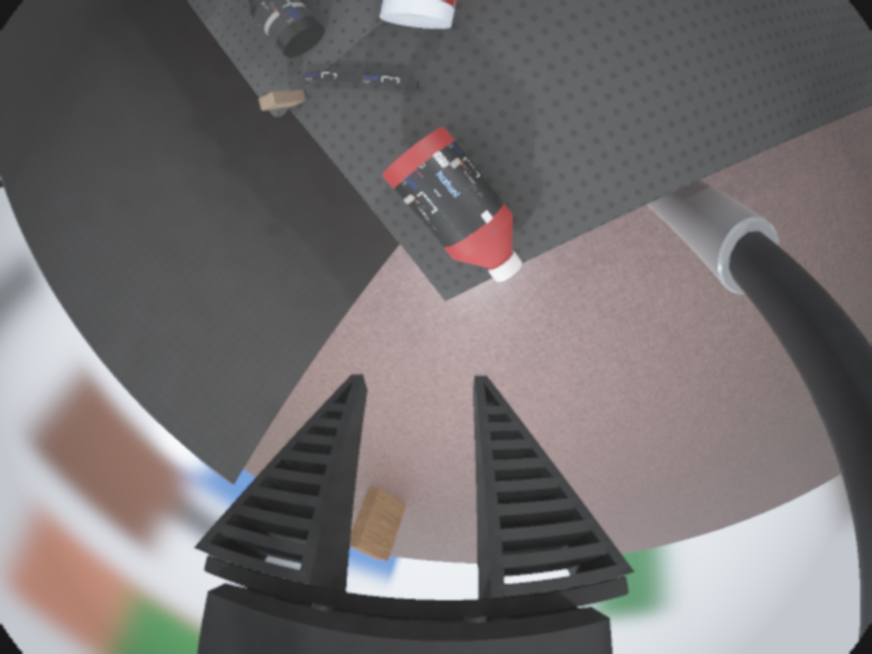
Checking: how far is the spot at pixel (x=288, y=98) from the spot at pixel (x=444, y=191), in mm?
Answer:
~183 mm
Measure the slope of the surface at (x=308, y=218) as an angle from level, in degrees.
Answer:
~90 deg
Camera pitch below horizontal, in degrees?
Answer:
~50 deg
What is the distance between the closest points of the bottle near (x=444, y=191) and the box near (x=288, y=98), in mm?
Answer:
~125 mm
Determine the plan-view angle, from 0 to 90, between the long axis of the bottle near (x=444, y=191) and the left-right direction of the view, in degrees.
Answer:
~50 deg
